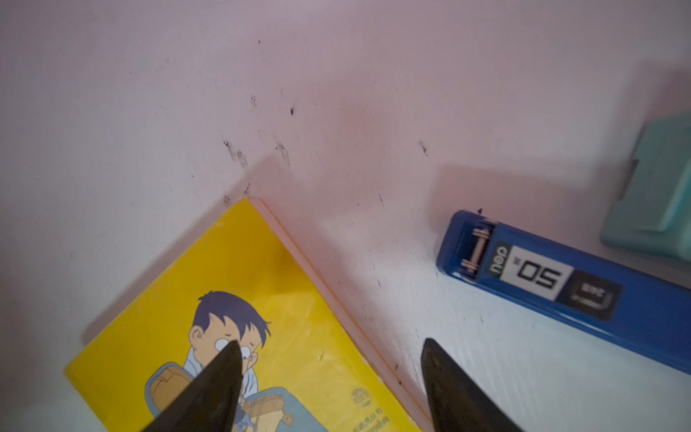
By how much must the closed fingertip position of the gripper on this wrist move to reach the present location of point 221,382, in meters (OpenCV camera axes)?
(-0.037, -0.001, -0.018)

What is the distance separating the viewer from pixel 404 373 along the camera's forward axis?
0.446 ft

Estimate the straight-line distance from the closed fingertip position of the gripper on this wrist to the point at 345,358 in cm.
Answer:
3.1

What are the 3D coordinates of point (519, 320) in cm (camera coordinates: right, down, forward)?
(9.9, 5.2, 12.9)

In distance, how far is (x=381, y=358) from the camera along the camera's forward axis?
0.444ft

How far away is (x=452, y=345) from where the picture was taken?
0.133m

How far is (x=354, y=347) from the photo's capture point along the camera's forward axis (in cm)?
12.0

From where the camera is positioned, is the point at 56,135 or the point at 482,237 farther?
the point at 56,135

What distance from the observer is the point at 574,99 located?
122 millimetres

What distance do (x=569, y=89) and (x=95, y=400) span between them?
297 mm

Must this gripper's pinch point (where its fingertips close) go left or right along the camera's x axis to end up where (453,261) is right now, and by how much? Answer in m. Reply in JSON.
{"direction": "right", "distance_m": 0.053}

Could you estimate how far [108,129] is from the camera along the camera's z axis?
0.143 meters

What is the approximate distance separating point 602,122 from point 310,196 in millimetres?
152

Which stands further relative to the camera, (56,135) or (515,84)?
(56,135)

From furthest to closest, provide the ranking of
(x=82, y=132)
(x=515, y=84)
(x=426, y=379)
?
(x=82, y=132)
(x=515, y=84)
(x=426, y=379)

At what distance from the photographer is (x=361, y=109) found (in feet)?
0.431

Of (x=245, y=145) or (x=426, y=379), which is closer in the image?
(x=426, y=379)

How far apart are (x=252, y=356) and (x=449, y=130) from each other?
151 millimetres

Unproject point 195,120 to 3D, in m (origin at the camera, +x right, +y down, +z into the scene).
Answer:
(-0.079, -0.051, 0.139)

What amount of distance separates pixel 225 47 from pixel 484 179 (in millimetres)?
157

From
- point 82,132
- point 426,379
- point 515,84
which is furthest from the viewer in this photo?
point 82,132

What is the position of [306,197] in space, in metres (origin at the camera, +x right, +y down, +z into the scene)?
(-0.016, -0.010, 0.136)

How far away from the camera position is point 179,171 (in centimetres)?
14.1

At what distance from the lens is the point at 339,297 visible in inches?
5.42

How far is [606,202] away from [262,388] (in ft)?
0.639

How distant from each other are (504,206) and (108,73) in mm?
234

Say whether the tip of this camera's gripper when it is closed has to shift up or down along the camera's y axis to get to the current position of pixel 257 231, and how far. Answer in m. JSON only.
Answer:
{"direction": "up", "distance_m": 0.043}
